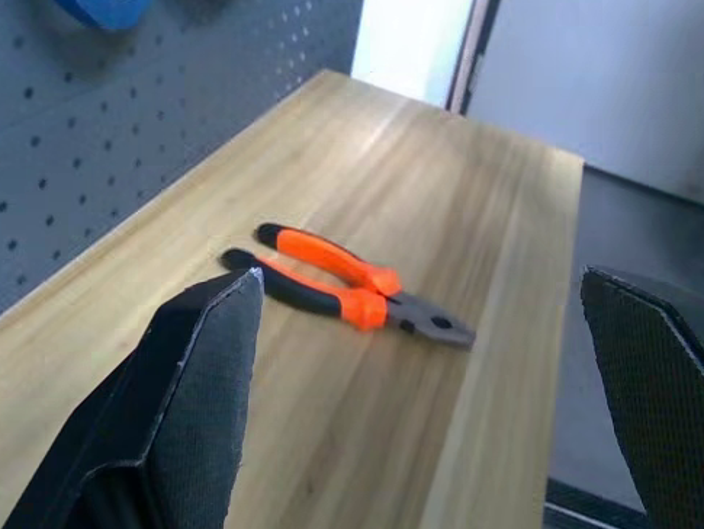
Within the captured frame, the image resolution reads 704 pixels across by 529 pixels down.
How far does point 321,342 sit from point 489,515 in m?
0.120

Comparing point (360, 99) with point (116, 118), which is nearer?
point (116, 118)

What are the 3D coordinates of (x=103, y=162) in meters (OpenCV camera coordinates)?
(-0.155, -0.064, 0.359)

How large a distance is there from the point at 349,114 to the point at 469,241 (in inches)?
7.39

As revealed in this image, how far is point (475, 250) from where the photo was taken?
0.403 meters

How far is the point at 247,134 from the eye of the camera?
46.2cm

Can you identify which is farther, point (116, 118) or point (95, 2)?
point (116, 118)

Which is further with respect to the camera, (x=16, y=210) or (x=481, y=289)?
(x=481, y=289)

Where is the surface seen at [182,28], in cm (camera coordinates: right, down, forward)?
(-11.3, -15.7, 37.5)

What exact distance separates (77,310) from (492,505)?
22.8cm

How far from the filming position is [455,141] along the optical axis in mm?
523

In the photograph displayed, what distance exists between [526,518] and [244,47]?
39.5 centimetres

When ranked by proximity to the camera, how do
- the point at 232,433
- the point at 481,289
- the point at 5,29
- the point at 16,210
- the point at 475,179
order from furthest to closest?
the point at 475,179, the point at 481,289, the point at 16,210, the point at 5,29, the point at 232,433

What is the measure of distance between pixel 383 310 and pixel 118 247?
16.1cm

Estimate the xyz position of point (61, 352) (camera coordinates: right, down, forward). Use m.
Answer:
(-0.141, 0.043, 0.284)

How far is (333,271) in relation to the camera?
1.179ft

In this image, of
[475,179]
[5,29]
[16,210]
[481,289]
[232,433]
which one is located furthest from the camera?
[475,179]

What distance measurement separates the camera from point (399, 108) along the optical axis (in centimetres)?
55.0

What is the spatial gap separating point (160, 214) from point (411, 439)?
8.33 inches

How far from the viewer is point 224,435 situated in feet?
0.268

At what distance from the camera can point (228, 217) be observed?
1.255 feet

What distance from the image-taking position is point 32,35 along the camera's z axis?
0.266m

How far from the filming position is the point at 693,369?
68 millimetres
